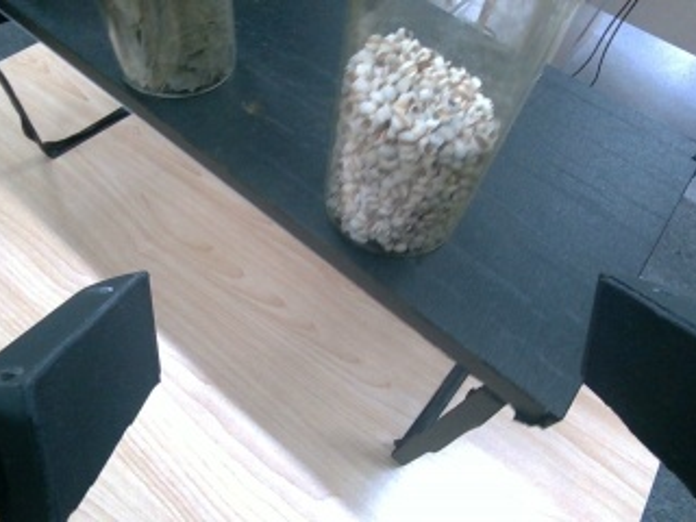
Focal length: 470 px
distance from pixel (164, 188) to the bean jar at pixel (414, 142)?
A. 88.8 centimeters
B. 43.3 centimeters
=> B.
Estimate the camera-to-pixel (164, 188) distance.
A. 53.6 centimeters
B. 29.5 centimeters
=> A.
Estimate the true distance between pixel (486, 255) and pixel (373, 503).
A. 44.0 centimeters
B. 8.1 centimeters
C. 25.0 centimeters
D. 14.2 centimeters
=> C.
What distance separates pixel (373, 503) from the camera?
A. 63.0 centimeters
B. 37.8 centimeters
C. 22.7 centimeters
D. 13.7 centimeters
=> B.
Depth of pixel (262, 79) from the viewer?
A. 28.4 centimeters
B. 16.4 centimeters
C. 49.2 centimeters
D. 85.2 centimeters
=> A.
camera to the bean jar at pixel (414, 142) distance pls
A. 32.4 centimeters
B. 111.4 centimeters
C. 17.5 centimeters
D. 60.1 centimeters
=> C.
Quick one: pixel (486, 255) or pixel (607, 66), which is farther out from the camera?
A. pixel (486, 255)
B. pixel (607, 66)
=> B.
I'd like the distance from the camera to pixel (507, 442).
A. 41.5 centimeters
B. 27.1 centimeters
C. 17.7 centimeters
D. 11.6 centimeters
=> A.
